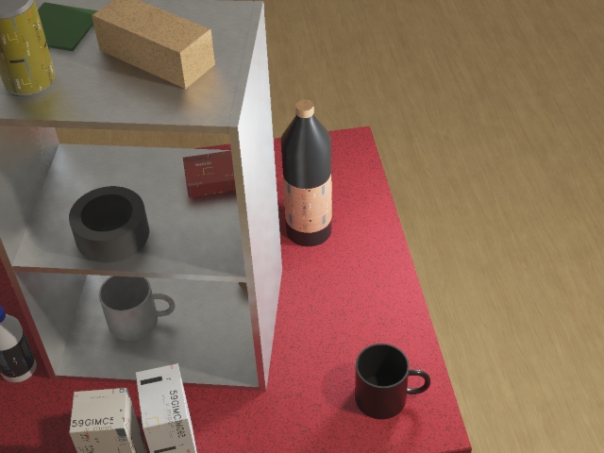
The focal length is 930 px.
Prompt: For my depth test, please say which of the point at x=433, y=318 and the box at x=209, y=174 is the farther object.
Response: the point at x=433, y=318

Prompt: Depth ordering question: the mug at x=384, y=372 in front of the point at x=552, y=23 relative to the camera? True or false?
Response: true

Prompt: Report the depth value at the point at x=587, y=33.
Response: 3.37m

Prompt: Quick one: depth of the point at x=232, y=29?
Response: 1.26m

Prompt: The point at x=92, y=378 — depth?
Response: 1.57m

